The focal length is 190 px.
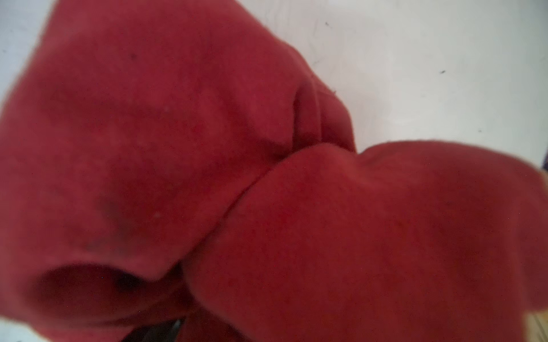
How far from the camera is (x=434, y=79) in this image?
131mm

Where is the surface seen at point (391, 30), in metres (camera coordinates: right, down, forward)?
(0.077, -0.088, 0.120)

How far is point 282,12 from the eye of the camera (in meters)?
0.11

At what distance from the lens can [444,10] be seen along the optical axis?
126 millimetres

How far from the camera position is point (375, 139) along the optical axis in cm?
12.9

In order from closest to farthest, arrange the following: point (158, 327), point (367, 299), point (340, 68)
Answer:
point (367, 299) → point (158, 327) → point (340, 68)

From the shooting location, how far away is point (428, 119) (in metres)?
0.14

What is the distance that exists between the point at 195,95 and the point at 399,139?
137 millimetres

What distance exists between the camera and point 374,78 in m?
0.12

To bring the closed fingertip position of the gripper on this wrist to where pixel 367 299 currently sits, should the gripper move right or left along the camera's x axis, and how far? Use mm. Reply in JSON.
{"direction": "right", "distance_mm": 22}

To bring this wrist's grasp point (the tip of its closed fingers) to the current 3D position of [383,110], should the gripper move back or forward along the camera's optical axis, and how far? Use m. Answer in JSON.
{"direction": "forward", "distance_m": 0.033}

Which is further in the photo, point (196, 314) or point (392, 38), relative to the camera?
point (392, 38)

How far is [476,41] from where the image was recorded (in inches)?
5.28

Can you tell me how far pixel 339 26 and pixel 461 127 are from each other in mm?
116

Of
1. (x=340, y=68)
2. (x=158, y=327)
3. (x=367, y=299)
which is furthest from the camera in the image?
(x=340, y=68)

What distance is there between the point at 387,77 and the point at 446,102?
52 mm

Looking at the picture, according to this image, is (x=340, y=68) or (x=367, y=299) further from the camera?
(x=340, y=68)

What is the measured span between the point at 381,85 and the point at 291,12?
0.228ft

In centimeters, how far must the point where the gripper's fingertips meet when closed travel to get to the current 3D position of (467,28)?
20.4

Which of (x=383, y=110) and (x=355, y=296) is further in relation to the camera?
(x=383, y=110)

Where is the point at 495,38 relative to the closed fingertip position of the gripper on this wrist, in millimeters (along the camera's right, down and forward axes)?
(162, -145, 43)

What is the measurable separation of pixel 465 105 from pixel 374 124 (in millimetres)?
76

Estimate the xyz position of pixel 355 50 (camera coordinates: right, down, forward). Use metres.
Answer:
(0.053, -0.074, 0.117)

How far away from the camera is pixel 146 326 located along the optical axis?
6.4 centimetres

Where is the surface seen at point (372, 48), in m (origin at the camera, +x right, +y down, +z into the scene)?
(0.064, -0.077, 0.119)

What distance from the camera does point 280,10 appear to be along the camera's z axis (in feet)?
0.35

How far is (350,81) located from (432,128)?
0.236 ft
